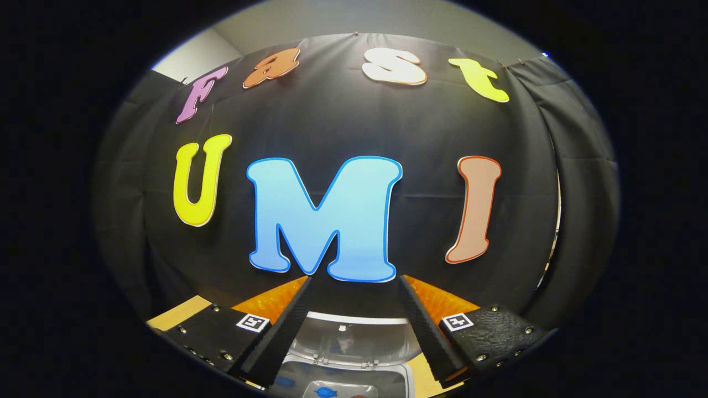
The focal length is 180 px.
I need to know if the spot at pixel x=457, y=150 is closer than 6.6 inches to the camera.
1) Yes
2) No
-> 2
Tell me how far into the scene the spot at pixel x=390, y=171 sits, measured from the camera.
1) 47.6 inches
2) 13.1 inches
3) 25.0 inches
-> 2
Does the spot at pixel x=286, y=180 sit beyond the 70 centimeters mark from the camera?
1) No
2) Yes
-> 1
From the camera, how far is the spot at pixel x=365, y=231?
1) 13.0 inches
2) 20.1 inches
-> 1
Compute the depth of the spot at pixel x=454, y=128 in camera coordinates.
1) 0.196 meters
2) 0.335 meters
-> 2
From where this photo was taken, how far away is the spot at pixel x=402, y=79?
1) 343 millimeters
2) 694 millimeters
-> 1
